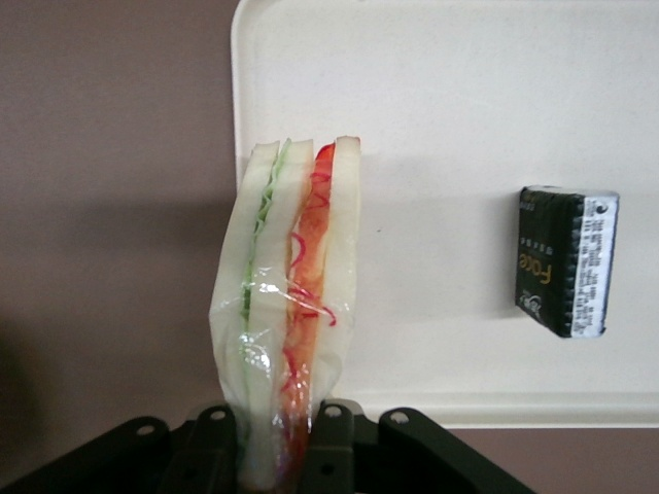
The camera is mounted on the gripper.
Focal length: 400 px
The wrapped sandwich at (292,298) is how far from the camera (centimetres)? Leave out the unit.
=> 12.7
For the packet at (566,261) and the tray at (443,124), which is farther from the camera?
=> tray
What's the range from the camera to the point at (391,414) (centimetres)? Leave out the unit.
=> 11.5
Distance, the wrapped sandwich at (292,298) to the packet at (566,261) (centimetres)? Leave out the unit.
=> 14.5
